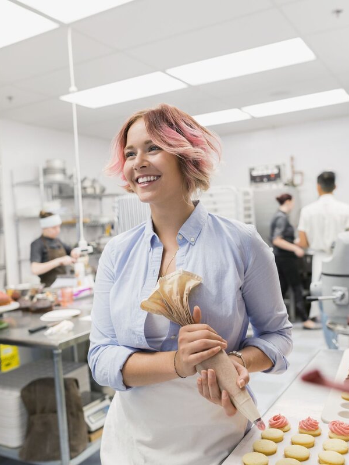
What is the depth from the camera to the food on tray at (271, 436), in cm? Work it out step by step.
Edges: (261, 432), (283, 438)
Real size parallel to the image plane ~ 5.7 cm
Apparent size = sqrt((283 - 261)**2 + (438 - 432)**2) = 23 px
Focal length ~ 450 px
Depth = focal length * real size / apparent size = 450 * 5.7 / 23 = 111.5 cm
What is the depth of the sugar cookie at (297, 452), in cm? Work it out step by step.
Edges: (284, 449), (309, 456)
Real size parallel to the image plane ~ 6.1 cm
Apparent size = sqrt((309 - 284)**2 + (456 - 449)**2) = 26 px
Depth = focal length * real size / apparent size = 450 * 6.1 / 26 = 105.6 cm
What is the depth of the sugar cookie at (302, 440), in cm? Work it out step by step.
Edges: (291, 437), (314, 443)
Real size parallel to the image plane ~ 5.9 cm
Apparent size = sqrt((314 - 291)**2 + (443 - 437)**2) = 24 px
Depth = focal length * real size / apparent size = 450 * 5.9 / 24 = 110.6 cm
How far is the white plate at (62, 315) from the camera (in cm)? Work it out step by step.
Edges: (39, 318), (80, 312)
Real size parallel to the image plane ~ 28.0 cm
Apparent size = sqrt((80 - 39)**2 + (318 - 312)**2) = 41 px
Depth = focal length * real size / apparent size = 450 * 28.0 / 41 = 307.3 cm
